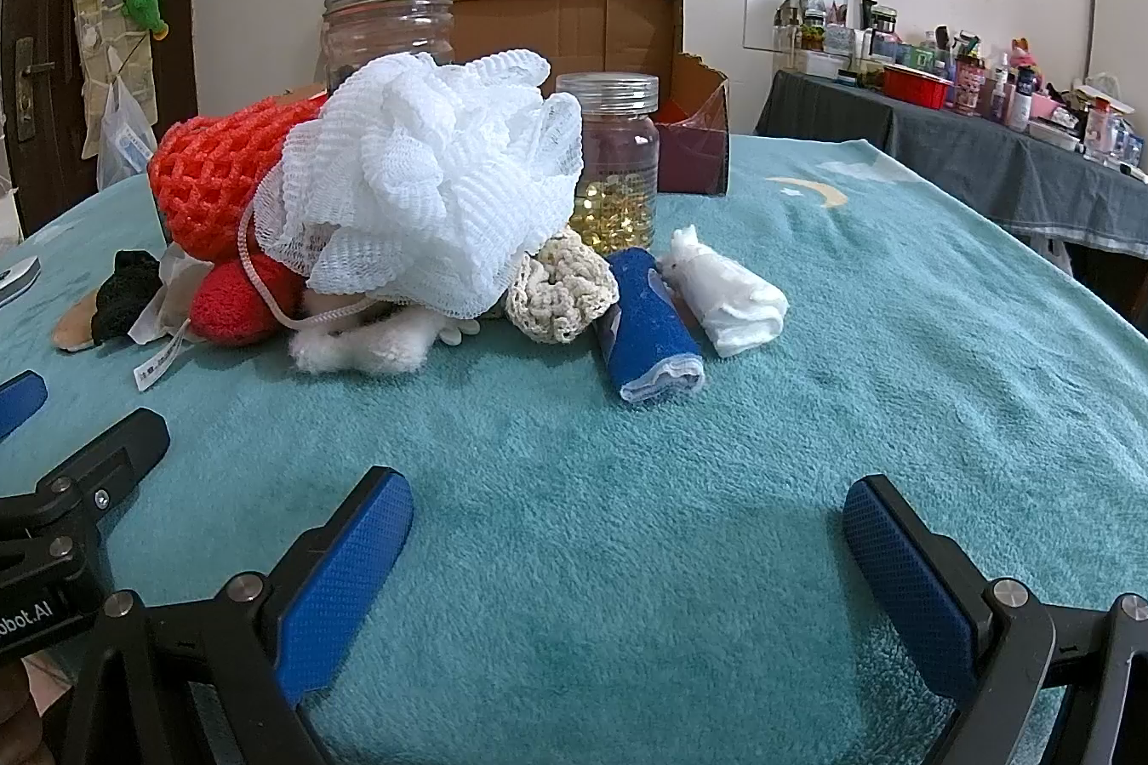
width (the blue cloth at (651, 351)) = 24 mm
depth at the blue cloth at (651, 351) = 140 mm
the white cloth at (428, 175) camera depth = 118 mm
